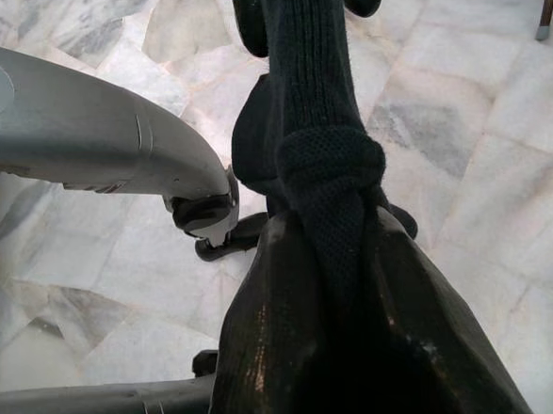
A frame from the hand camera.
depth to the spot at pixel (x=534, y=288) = 70.4 centimetres.
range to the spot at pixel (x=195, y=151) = 39.0 centimetres.
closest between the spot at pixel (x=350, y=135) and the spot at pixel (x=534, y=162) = The spot at pixel (x=350, y=135).
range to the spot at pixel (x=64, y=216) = 96.1 centimetres.
